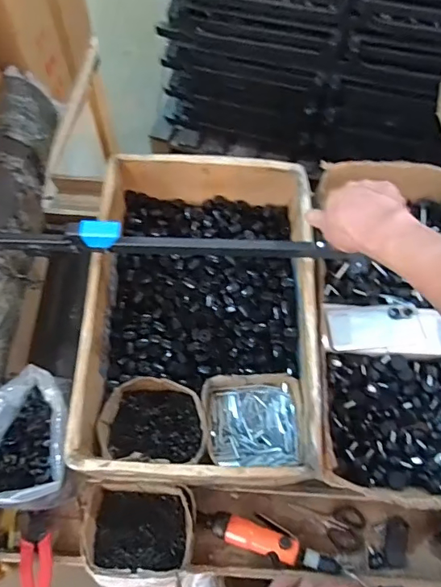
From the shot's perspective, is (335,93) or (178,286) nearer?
(178,286)

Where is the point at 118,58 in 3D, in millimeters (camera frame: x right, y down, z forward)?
(-465, -1069, 2184)

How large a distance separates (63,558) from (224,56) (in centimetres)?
144.0

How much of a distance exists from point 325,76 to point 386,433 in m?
1.063

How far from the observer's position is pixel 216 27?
4.779 feet

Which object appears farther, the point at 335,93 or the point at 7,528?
the point at 335,93

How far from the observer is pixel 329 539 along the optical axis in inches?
31.63

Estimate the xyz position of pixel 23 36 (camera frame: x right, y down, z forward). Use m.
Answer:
(-0.365, -0.476, 0.890)

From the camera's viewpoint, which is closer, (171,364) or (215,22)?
(171,364)

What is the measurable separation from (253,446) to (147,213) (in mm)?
470

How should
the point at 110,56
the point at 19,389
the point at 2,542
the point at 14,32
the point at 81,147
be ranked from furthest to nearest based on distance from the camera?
the point at 110,56 → the point at 81,147 → the point at 14,32 → the point at 2,542 → the point at 19,389

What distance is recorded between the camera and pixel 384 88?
1.416 meters

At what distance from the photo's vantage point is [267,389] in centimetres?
82.2

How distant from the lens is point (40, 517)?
79.7 cm

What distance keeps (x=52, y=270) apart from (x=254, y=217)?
1.429ft

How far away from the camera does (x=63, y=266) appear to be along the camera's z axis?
0.998 m

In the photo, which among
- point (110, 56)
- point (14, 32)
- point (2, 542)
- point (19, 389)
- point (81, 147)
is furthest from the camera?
point (110, 56)

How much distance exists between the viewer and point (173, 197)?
0.930 m

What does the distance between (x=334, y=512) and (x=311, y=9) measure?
122.7cm

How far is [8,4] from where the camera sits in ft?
2.701

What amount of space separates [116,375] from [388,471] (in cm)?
47.3

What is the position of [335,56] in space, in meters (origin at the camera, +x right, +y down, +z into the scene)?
(0.324, -0.666, 1.352)

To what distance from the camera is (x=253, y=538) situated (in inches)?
30.23
